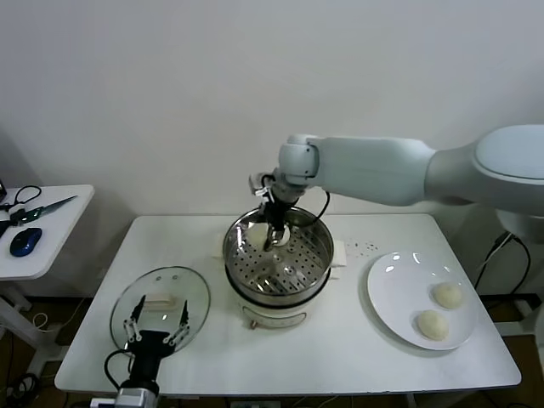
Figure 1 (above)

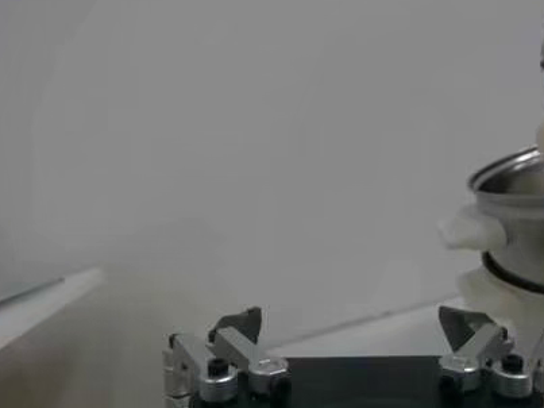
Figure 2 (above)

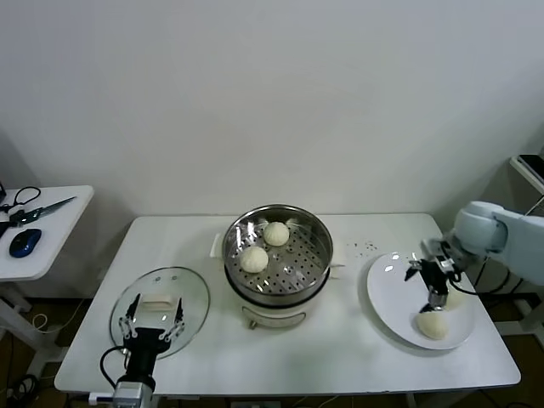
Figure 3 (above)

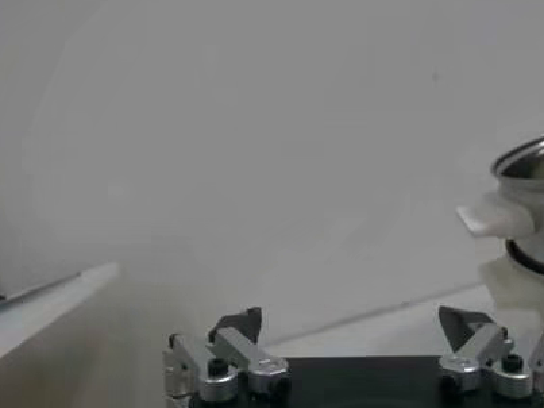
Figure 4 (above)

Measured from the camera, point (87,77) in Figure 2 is 68.9 cm away.
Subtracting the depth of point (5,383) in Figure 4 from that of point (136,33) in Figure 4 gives -13.4 cm.
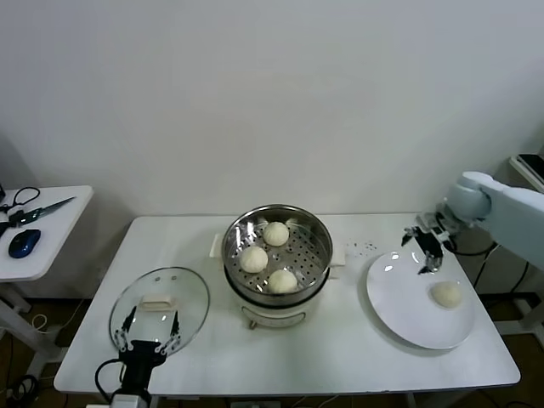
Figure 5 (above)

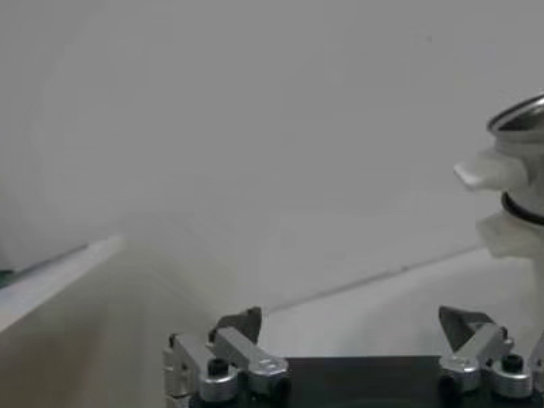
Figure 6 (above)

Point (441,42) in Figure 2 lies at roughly 61.0 cm from the camera.
